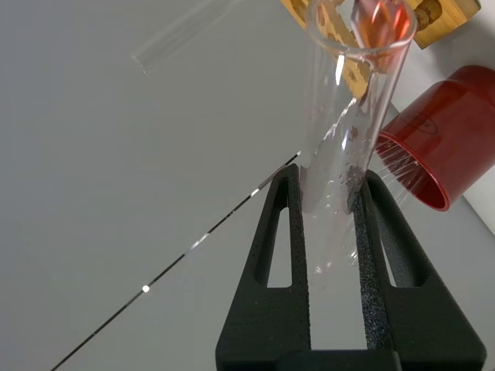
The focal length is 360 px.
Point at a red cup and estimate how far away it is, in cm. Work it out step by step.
Pixel: (454, 130)
Edges: (421, 96), (489, 167)
Size in pixels = sqrt((489 - 421)^2 + (167 - 96)^2) = 98 px
Real size ≈ 7.3 cm
Distance from the camera = focal length * real size / size in pixels = 360 * 7.3 / 98 = 26.8 cm
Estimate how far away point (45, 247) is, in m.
0.43
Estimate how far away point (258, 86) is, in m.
0.43
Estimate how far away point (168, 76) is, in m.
0.42
